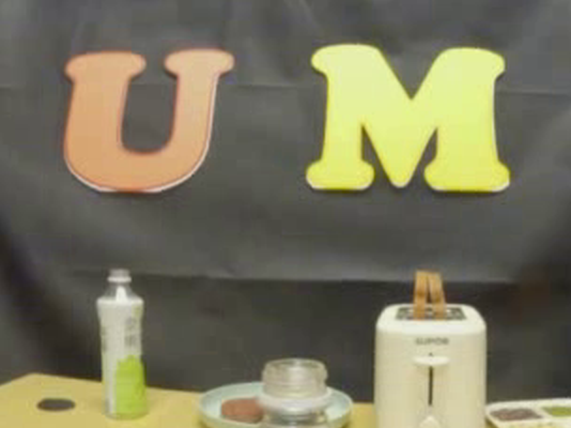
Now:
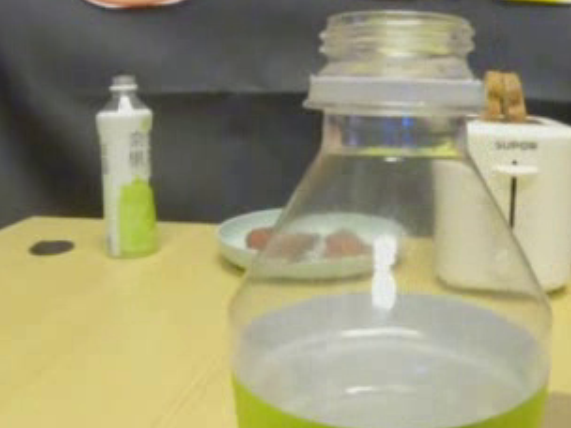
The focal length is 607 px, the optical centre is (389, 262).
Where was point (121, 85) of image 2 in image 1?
[117, 276]
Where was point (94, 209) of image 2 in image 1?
[93, 376]
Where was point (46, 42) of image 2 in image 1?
[45, 216]
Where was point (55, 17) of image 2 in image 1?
[53, 194]
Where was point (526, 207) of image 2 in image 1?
[441, 388]
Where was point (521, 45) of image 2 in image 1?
[456, 233]
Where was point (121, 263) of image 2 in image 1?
[117, 423]
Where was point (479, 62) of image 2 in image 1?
[418, 249]
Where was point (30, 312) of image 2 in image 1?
out of view
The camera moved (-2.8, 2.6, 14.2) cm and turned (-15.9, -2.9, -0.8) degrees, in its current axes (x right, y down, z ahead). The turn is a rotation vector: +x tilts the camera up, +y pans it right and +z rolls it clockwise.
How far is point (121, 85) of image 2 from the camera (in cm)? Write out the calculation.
In image 1: (117, 276)
Lens distortion: too large to triangulate
Estimated depth ≈ 54.0 cm
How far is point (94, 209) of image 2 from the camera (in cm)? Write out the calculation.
In image 1: (93, 376)
Lens distortion: too large to triangulate
Estimated depth ≈ 80.8 cm
